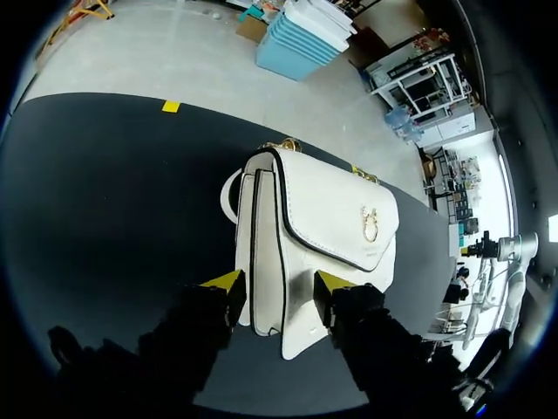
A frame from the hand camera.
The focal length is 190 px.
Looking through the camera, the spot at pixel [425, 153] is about three hundred eighty-six centimetres away.
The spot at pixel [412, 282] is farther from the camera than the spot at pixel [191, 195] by twenty-five centimetres.
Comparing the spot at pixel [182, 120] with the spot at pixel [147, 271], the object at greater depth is the spot at pixel [182, 120].
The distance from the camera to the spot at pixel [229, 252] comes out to sixteen centimetres.
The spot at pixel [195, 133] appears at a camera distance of fifteen centimetres.
